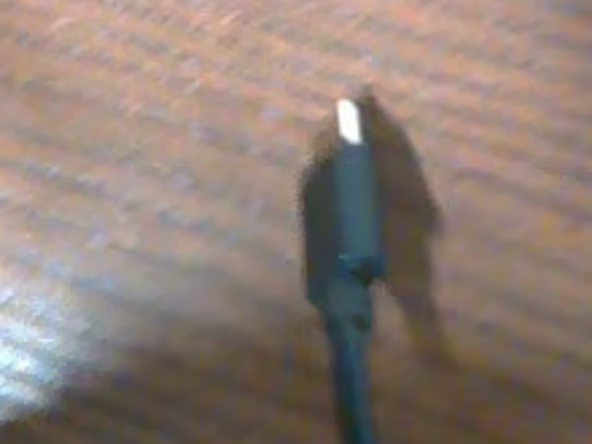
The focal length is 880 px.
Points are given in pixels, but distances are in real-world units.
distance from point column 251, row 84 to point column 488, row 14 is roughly 0.029 metres
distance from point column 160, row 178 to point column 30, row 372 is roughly 0.030 metres
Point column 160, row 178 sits 0.110 metres from the camera.
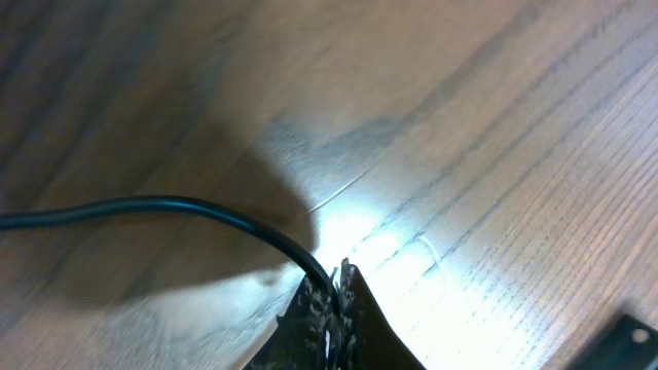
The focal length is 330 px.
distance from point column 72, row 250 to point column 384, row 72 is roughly 0.099 metres
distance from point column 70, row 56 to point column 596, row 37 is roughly 0.163 metres
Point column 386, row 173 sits 0.108 metres from the camera.
